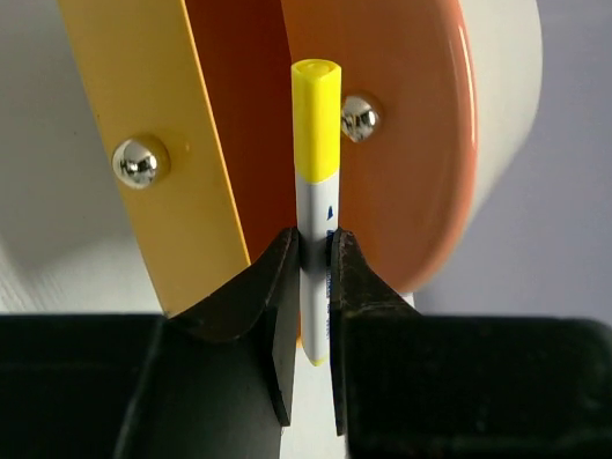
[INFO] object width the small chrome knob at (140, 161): 22 mm.
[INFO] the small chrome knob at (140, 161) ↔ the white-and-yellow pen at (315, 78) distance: 108 mm.
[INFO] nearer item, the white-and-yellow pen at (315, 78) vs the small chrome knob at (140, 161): The white-and-yellow pen.
